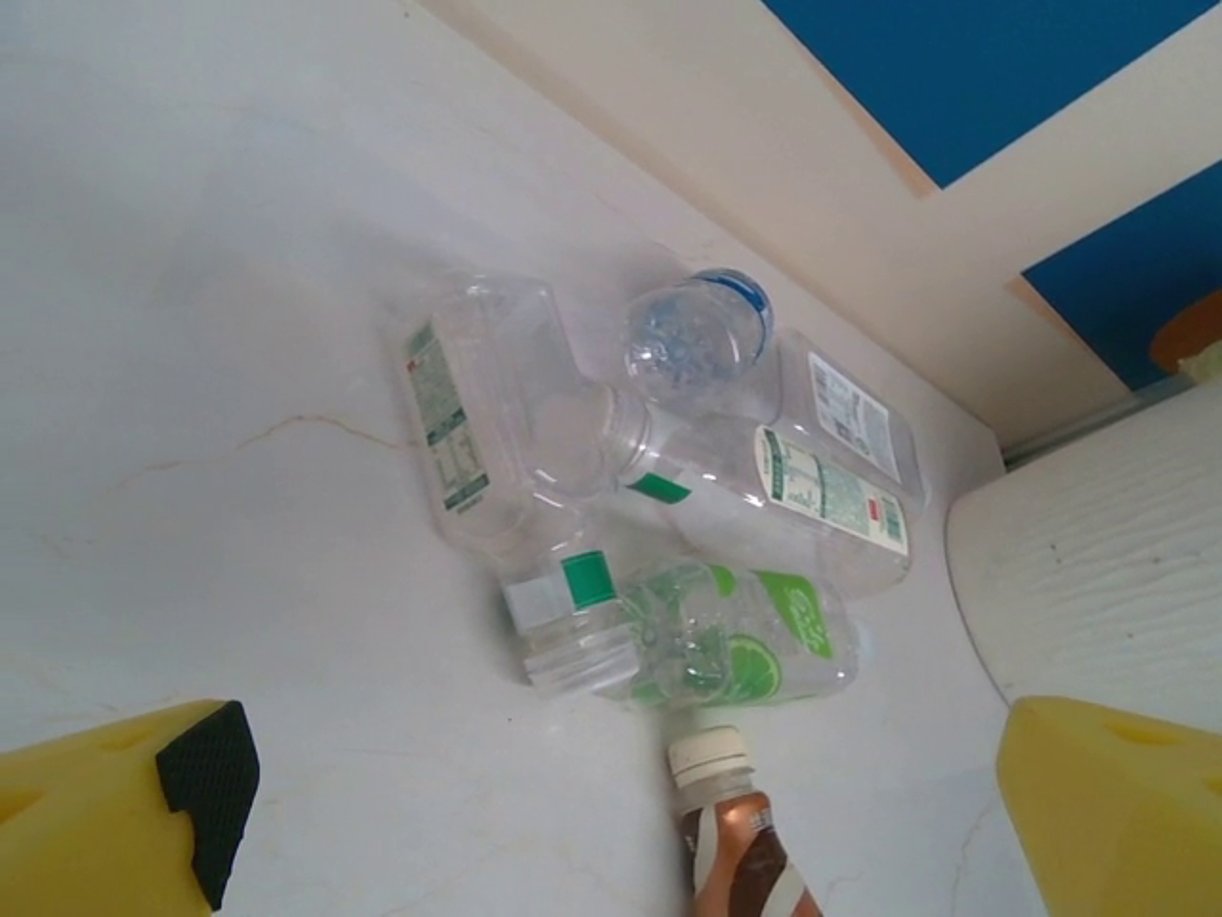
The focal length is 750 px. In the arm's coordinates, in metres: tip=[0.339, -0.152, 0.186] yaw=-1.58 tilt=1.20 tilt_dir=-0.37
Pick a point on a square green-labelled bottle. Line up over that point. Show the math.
Square green-labelled bottle: pixel (478, 411)
Going straight down, the gripper lands at: (197, 862)
Error right in the image ≈ 0.038 m
Error up in the image ≈ 0.141 m
Image right, in the arm's axes = (cos(yaw), sin(yaw)) = (cos(-1.58), sin(-1.58)) = (-0.009, -1.000)
Image up, in the arm's axes = (-sin(yaw), cos(yaw)) = (1.000, -0.009)
Move = error right × image right + error up × image up = 0.038 × (-0.009, -1.000) + 0.141 × (1.000, -0.009) = (0.141, -0.039) m
New position = tip + move = (0.339, -0.152) + (0.141, -0.039) = (0.480, -0.191) m
Distance to move = √(0.141² + (-0.039)²) = 0.146 m
Lined up before the move (within 0.02 m)? 0.146 ≥ 0.02, so no
